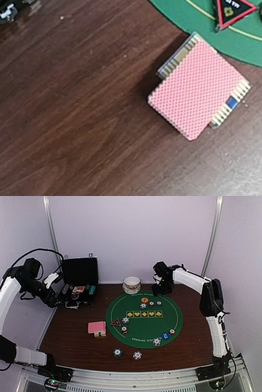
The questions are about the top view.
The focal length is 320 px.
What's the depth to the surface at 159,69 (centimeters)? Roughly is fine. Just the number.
35

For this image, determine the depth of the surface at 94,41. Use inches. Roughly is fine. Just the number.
15

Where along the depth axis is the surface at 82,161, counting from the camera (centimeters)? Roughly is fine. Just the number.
35

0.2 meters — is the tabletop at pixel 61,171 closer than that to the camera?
Nope.

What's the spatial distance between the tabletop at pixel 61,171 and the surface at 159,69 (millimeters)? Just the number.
157

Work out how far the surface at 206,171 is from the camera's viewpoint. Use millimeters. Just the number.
354

